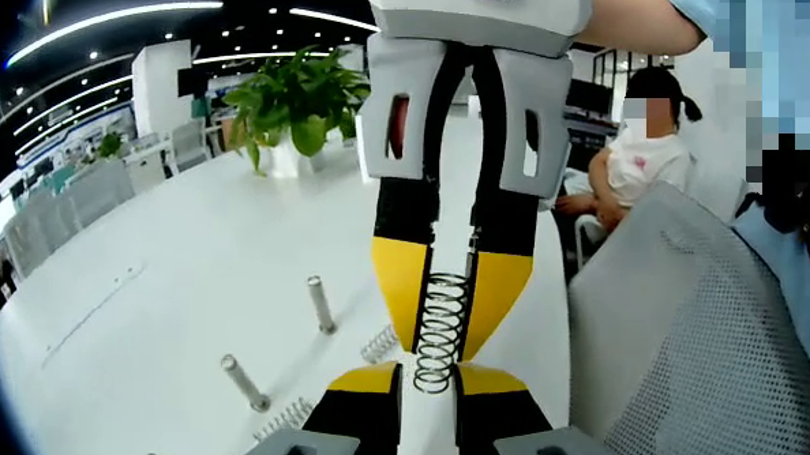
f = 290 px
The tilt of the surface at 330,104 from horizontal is 73°.
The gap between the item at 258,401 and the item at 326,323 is 8.1 cm.
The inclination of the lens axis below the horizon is 28°.
